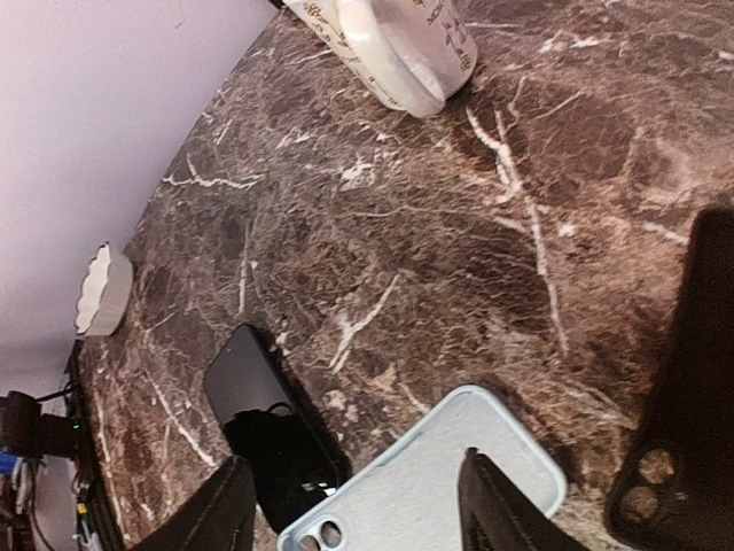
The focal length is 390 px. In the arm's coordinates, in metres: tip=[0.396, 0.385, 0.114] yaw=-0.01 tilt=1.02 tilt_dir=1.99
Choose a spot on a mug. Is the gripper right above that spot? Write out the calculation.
Mug: at (411, 48)
Where the gripper would land: (471, 460)
Offset right in the picture: about 0.016 m (measured parallel to the ground, though from here the point appears left of the landing spot)
Offset up in the picture: about 0.212 m
Picture right, in the arm's axes = (cos(yaw), sin(yaw)) = (cos(-0.01), sin(-0.01)) = (1.000, -0.010)
Picture up, in the arm's axes = (-sin(yaw), cos(yaw)) = (0.010, 1.000)
Move = offset right * picture right + offset up * picture up = 0.016 * (1.000, -0.010) + 0.212 * (0.010, 1.000) = (0.018, 0.212) m
Goal = tip + move = (0.396, 0.385) + (0.018, 0.212) = (0.414, 0.597) m
Length of the move = sqrt(0.018^2 + 0.212^2) = 0.213 m
Lined up (within 0.02 m)? 0.213 >= 0.02, so no
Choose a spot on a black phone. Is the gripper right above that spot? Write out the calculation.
Black phone: at (264, 424)
Where the gripper would land: (471, 460)
Offset right in the picture: about -0.137 m
Offset up in the picture: about 0.024 m
Picture right, in the arm's axes = (cos(yaw), sin(yaw)) = (cos(-0.01), sin(-0.01)) = (1.000, -0.010)
Picture up, in the arm's axes = (-sin(yaw), cos(yaw)) = (0.010, 1.000)
Move = offset right * picture right + offset up * picture up = -0.137 * (1.000, -0.010) + 0.024 * (0.010, 1.000) = (-0.137, 0.025) m
Goal = tip + move = (0.396, 0.385) + (-0.137, 0.025) = (0.259, 0.410) m
Length of the move = sqrt((-0.137)^2 + 0.025^2) = 0.139 m
Lined up (within 0.02 m)? 0.139 >= 0.02, so no
